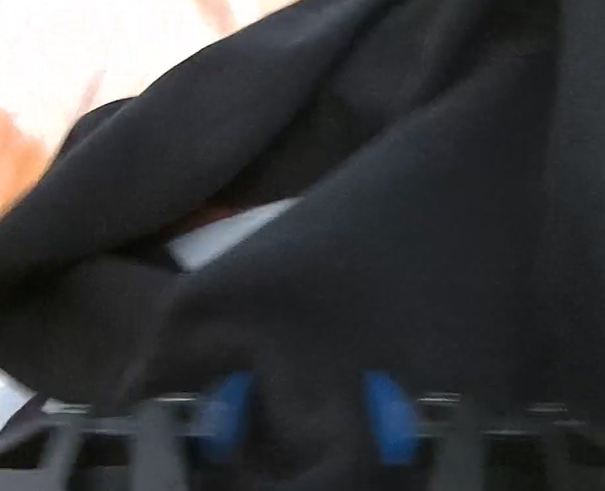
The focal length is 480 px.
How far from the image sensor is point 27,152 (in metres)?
0.517

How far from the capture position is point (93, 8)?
731mm

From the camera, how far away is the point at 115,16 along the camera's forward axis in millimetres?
663

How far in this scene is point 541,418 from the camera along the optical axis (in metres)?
0.083

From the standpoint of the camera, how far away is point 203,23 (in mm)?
539

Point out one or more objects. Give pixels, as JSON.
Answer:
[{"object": "garment", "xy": [546, 109]}]

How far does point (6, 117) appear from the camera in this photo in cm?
60.5

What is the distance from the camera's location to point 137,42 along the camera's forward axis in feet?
1.884

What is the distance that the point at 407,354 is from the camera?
0.137 metres
